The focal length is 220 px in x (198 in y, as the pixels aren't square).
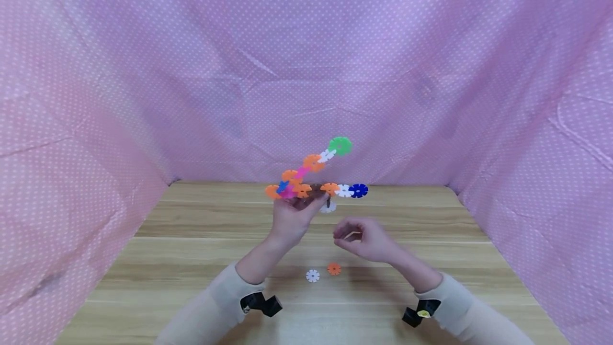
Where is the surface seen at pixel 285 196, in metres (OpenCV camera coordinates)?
(-0.038, 0.041, 0.353)

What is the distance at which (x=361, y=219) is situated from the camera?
0.45 m

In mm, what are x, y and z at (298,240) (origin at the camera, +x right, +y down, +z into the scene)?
(-18, 119, 355)

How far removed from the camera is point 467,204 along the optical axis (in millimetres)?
719

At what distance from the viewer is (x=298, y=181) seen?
1.149 feet

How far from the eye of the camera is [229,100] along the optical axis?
1.953 feet

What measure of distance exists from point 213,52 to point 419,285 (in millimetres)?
690

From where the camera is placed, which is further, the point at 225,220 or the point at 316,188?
the point at 225,220

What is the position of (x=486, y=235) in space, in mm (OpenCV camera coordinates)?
(515, 201, 648)

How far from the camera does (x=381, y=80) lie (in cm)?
52.6

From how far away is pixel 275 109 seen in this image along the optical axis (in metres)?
0.62

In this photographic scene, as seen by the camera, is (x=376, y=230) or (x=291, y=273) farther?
(x=291, y=273)

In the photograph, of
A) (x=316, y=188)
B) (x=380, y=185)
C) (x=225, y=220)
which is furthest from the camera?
(x=380, y=185)

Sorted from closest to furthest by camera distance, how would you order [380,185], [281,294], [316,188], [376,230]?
1. [316,188]
2. [376,230]
3. [281,294]
4. [380,185]

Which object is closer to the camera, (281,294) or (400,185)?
(281,294)

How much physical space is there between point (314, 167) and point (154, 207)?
2.036 feet

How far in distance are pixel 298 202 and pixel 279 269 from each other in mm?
261

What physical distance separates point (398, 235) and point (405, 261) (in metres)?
0.24

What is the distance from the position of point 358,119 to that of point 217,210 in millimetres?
516

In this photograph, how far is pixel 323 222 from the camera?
27.13 inches

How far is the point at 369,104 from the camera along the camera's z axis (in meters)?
0.57

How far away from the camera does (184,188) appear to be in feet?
2.49

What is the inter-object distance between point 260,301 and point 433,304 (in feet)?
0.95
